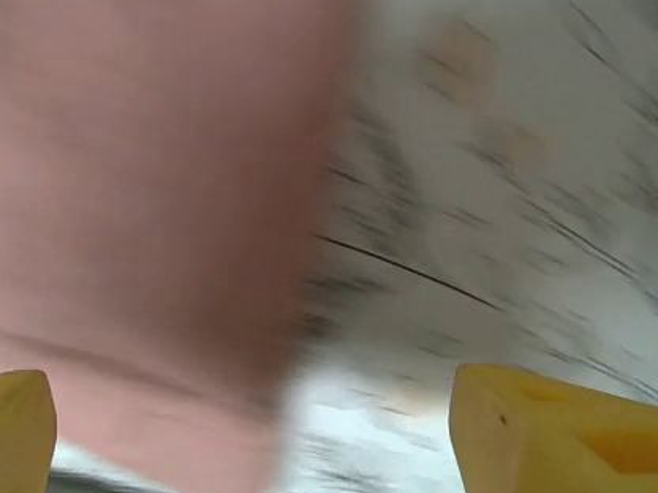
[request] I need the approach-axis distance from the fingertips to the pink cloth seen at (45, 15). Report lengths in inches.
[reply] Close to 2.3in.
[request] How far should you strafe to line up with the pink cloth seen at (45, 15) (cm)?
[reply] 4.2cm to the left to line up with the pink cloth seen at (45, 15).
